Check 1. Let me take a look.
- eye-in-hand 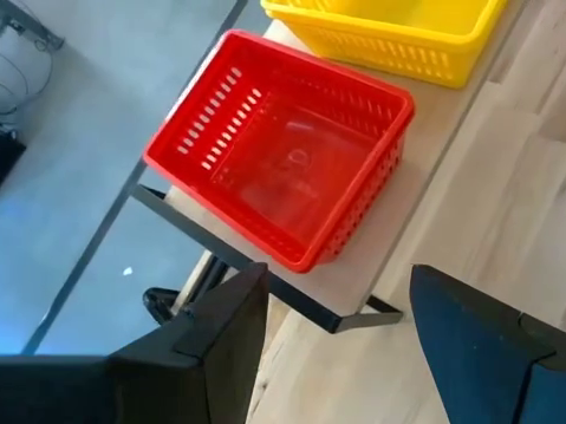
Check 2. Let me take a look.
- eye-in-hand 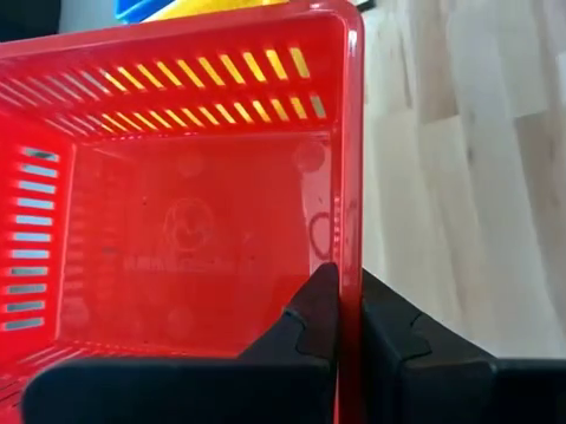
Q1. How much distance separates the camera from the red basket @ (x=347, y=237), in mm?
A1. approximately 90 millimeters

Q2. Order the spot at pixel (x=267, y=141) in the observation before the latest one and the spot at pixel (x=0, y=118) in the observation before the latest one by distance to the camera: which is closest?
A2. the spot at pixel (x=267, y=141) in the observation before the latest one

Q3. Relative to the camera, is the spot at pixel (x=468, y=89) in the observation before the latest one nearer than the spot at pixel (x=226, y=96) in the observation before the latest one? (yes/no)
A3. yes

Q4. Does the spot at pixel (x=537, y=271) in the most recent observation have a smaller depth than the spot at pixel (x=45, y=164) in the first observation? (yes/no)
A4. yes

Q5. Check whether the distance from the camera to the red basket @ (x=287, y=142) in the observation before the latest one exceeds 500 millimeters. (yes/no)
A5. no

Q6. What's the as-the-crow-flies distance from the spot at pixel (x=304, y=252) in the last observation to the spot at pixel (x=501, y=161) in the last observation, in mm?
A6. approximately 258 millimeters

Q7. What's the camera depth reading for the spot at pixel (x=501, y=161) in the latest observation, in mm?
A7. approximately 335 millimeters

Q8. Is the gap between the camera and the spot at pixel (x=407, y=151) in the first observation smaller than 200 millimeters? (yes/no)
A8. no

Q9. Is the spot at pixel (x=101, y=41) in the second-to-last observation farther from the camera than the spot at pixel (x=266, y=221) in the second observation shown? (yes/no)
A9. yes

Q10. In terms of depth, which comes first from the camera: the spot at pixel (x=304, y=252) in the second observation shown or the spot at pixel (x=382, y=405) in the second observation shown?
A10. the spot at pixel (x=382, y=405) in the second observation shown

